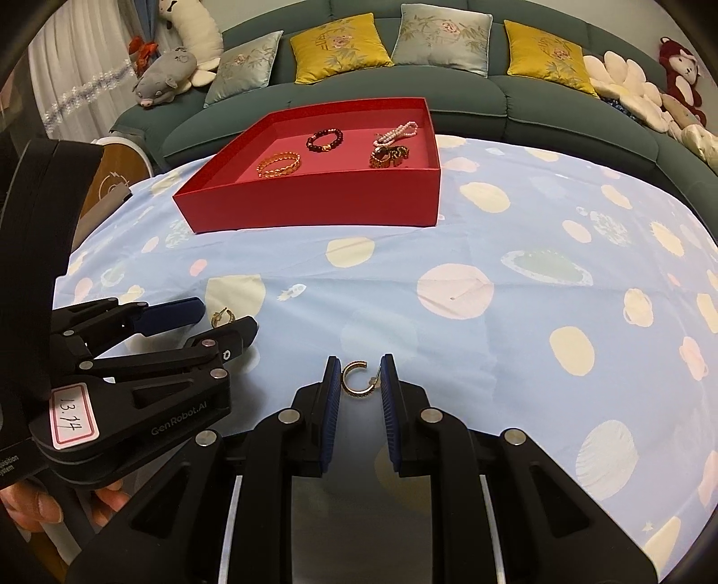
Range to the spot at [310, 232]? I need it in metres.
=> 0.216 m
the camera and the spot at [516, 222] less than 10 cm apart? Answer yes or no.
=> no
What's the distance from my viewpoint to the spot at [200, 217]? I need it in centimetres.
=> 22.9 cm
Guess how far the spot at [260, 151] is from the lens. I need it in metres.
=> 0.348 m
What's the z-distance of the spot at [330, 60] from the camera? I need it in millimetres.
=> 854 mm
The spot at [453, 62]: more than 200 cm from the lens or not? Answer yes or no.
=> no
